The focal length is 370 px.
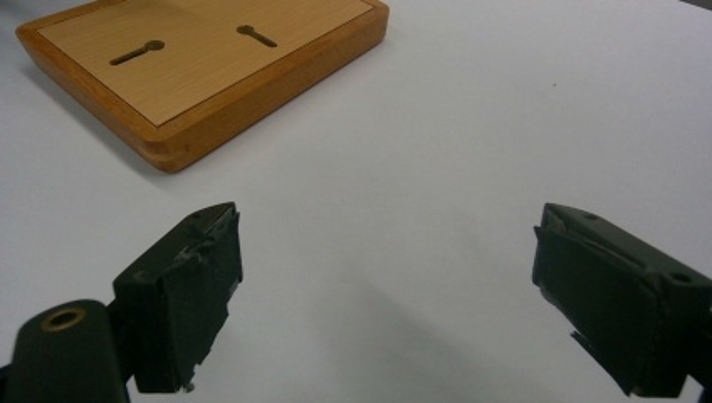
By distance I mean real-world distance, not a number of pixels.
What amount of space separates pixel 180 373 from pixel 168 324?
10 mm

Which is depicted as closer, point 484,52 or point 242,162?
point 242,162

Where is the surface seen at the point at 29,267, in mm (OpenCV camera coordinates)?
(-122, 25, 136)

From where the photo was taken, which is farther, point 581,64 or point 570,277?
point 581,64

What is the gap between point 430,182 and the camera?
177 millimetres

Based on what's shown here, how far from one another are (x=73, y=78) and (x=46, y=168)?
43 mm

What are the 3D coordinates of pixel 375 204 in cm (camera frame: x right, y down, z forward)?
(0.9, 0.1, 16.7)

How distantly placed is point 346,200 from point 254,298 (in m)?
0.058

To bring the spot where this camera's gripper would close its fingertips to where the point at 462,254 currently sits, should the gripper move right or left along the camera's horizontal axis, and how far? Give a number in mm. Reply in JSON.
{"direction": "right", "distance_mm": 37}

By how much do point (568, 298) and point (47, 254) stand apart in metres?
0.175

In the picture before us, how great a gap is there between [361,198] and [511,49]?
0.176 meters

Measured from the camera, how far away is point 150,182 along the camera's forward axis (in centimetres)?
16.3

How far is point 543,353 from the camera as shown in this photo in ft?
0.443

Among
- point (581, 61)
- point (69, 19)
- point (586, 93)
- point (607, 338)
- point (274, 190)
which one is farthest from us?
point (581, 61)

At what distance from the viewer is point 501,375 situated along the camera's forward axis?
0.425 feet

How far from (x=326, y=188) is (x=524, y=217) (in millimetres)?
94

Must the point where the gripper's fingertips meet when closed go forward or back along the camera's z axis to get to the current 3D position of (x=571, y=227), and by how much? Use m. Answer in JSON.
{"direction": "back", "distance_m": 0.033}

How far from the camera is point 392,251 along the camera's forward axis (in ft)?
0.504

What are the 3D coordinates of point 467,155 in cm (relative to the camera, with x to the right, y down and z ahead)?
(5.9, -2.4, 19.0)

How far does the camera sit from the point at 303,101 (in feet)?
0.667

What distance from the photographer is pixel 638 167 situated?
19.9 centimetres

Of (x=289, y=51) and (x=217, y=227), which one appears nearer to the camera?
(x=217, y=227)

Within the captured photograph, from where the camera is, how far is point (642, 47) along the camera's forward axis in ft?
0.915

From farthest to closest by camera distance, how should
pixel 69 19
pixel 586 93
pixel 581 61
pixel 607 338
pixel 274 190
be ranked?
pixel 581 61 → pixel 586 93 → pixel 69 19 → pixel 274 190 → pixel 607 338

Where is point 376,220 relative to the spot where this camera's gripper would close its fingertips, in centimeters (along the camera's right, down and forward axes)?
(0.1, 0.2, 5.0)

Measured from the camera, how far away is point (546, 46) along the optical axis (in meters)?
0.266

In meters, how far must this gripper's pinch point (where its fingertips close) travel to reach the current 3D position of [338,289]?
0.044
